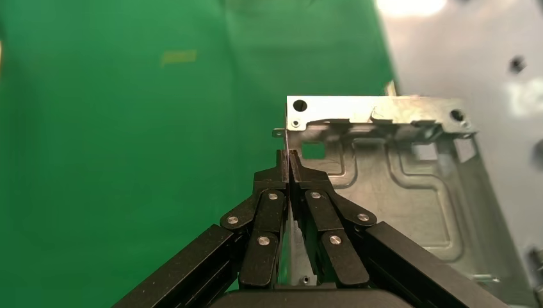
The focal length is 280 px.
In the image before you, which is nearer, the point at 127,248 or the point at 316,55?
the point at 127,248

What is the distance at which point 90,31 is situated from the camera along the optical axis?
416mm

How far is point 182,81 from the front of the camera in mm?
405

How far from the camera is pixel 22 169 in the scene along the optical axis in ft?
1.150

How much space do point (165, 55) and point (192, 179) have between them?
0.642ft

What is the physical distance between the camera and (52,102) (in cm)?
37.9

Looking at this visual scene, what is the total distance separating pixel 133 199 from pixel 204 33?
0.269 metres

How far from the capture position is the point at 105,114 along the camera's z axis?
1.250ft

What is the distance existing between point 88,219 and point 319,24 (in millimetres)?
436

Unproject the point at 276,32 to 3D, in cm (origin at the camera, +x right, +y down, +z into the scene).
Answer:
(0.6, -19.9, 44.4)

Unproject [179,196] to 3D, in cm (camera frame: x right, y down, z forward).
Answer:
(-12.0, 5.0, 35.8)

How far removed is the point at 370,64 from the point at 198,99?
0.891 ft

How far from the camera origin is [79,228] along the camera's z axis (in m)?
0.337

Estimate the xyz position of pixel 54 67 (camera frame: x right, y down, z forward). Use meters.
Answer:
(-0.312, -0.128, 0.394)

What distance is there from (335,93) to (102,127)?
13.07 inches

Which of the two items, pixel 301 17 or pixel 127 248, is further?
pixel 301 17

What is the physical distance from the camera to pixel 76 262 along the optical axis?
0.327 metres

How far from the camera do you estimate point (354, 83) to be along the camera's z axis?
429 mm

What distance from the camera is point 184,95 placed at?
399mm

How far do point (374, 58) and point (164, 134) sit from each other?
0.342 metres
